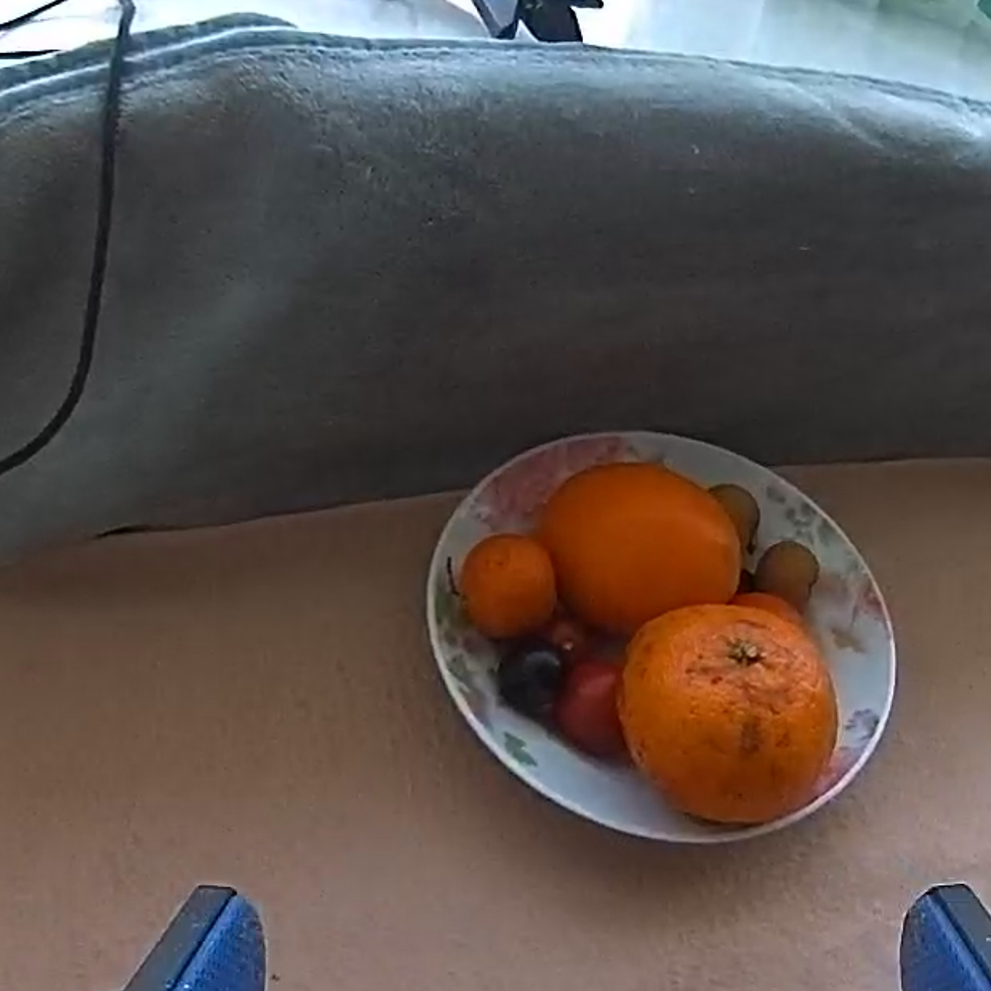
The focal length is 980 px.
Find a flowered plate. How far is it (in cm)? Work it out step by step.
Location: (846, 615)
Edge pixels: (444, 531), (878, 740)
Size in pixels = sqrt((878 - 444)^2 + (740 - 531)^2) = 482 px
Real size ≈ 17.7 cm
Depth = focal length * real size / size in pixels = 980 * 17.7 / 482 = 36.0 cm
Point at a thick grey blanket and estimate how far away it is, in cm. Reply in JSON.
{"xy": [383, 261], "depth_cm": 27.2}
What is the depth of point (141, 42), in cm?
22.8
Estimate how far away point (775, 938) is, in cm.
32.3
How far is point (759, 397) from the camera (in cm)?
39.1
